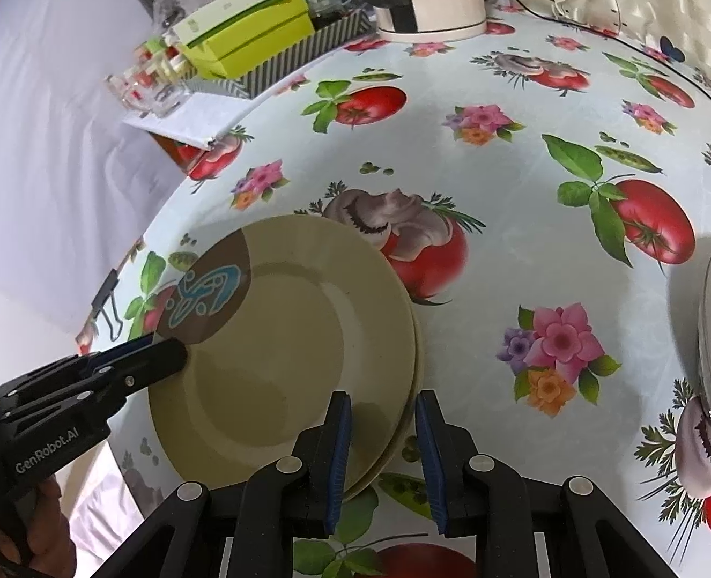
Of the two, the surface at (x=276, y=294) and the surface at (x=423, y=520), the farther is the surface at (x=276, y=294).
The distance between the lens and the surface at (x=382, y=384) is 12 centimeters.
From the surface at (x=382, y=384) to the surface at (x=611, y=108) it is 29 centimeters.
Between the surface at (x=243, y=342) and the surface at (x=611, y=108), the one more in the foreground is the surface at (x=243, y=342).
